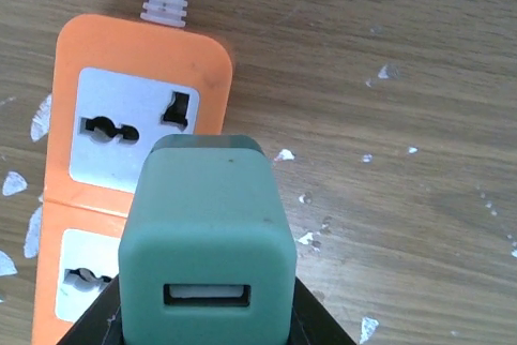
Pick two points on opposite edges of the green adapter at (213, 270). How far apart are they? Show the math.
Actual span ~ 2.7 cm
Opposite edges: (120, 270), (294, 270)
Span in the image = 294 - 120 = 174 px
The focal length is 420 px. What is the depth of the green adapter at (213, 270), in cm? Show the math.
Depth = focal length * actual span / span in the image = 420 * 2.7 / 174 = 6.5 cm
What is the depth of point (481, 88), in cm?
13.4
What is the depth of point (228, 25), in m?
0.137
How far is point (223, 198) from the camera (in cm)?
6.9
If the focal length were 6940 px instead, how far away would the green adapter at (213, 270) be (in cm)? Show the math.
Depth = focal length * actual span / span in the image = 6940 * 2.7 / 174 = 107.7 cm
